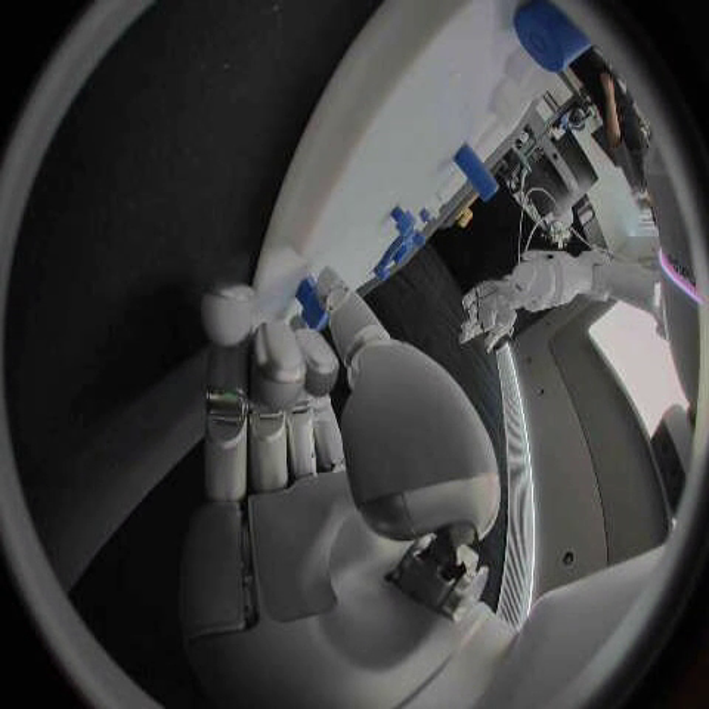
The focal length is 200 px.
> If you measured straight from the surface at (429, 167) to the surface at (381, 219) with a ruler, what would you get? I need it in centimeters. A rough figure will do. Number only.
4
> Which is further off, the surface at (381, 219) or the surface at (169, 352)?
surface at (381, 219)
> Distance of the surface at (392, 176) from the lens? I need it in centimeters. A rough figure will do. Number only.
8
> How far into the scene is the surface at (259, 195), counting from the camera? I need it in centimeters. A rough figure will do. Number only.
6
> Please compute the straight-line distance between the surface at (259, 195) and the surface at (268, 256). I need it in centimeters. A rough figure will do. Number only.
2
> Camera-to-surface at (268, 256) range? I need it in centimeters. A rough figure will do. Number only.
8
> Which of the surface at (442, 284) and the surface at (429, 167) is at the front, depth-wise?
surface at (429, 167)
> How long would a straight line from the surface at (392, 176) to the surface at (169, 352) be? I need it in centimeters. A rough figure will do. Number only.
13
